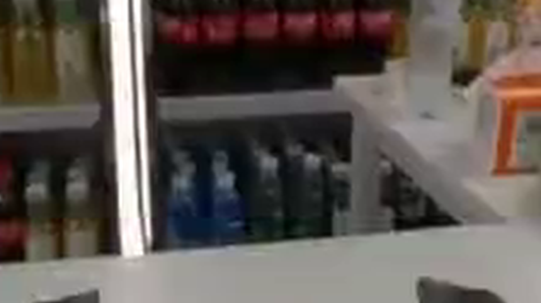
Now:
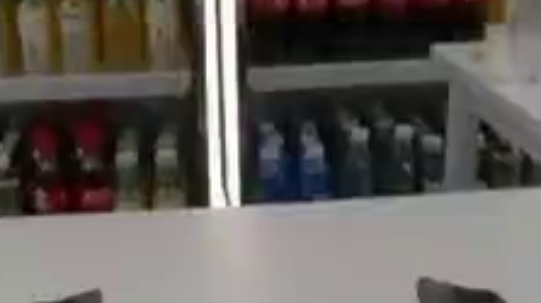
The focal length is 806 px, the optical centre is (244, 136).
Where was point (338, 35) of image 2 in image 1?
[244, 66]
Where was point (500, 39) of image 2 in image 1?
[398, 74]
